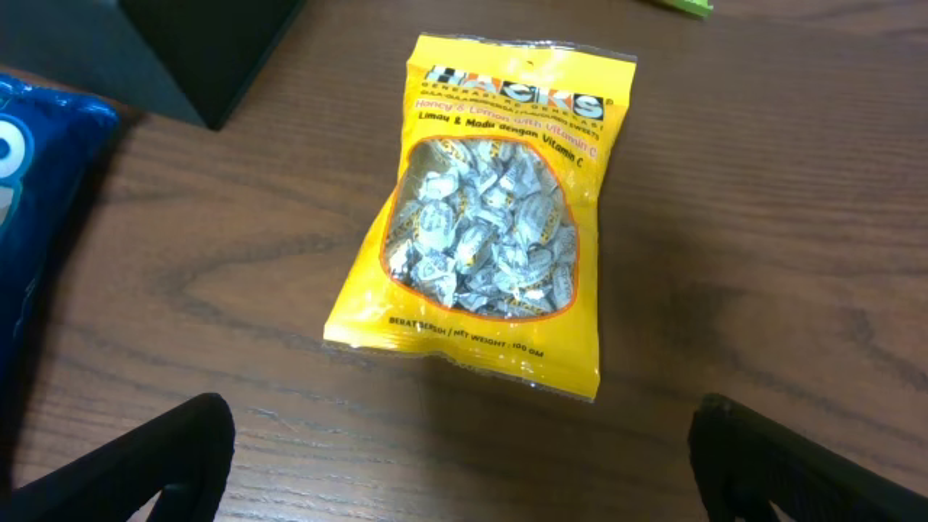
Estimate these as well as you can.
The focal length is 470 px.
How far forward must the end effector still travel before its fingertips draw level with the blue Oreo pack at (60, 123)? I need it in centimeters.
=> 13.8 centimeters
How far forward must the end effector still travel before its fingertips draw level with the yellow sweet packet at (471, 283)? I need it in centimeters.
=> 9.4 centimeters
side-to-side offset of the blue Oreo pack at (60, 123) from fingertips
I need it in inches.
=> left: 7.0 inches
